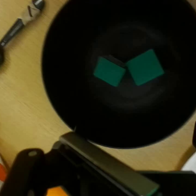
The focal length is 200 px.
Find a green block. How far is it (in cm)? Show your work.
Pixel: (109, 71)
Edges: (96, 65), (121, 78)
Apparent span = √((121 - 96)² + (78 - 65)²) = 28 px
Real span ≈ 3.3 cm
Depth = focal length · real span / apparent span = 200 · 3.3 / 28 = 23.6 cm
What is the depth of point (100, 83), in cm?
27.1
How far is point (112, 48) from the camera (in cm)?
25.6
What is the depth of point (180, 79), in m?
0.230
